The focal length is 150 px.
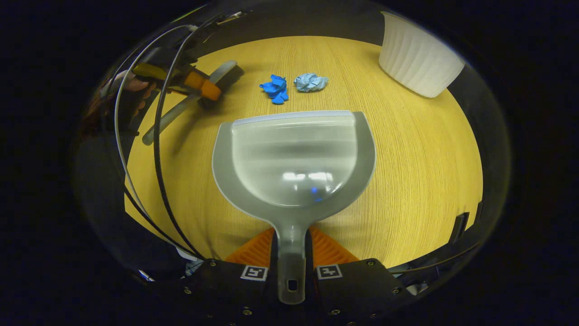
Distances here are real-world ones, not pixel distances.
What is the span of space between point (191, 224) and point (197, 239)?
1.29 inches

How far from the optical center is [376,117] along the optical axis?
19.1 centimetres

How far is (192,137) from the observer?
0.751ft

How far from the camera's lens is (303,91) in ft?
0.719

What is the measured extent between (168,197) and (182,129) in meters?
0.166

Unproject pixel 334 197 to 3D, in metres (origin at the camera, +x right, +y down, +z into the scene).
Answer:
(0.052, 0.040, 0.157)

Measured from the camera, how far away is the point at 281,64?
246mm

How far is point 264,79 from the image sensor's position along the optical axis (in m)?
0.239

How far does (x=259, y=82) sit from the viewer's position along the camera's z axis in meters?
0.238

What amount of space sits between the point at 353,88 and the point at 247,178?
248 mm

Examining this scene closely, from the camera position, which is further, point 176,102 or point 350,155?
point 176,102

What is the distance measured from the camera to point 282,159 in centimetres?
18.1

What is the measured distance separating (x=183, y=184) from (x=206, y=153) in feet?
0.264

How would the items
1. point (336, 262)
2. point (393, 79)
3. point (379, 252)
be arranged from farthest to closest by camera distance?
1. point (393, 79)
2. point (379, 252)
3. point (336, 262)

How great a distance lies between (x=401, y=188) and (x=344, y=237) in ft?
0.370

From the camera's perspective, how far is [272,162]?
182 mm

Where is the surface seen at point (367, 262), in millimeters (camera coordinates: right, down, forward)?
(54, 75, 67)

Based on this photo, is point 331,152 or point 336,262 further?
point 331,152

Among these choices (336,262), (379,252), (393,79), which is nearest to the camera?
(336,262)

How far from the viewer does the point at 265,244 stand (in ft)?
0.359

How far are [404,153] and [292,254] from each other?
218 mm

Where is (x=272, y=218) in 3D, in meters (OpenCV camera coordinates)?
(-0.018, 0.060, 0.141)

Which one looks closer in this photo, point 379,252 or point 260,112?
point 379,252
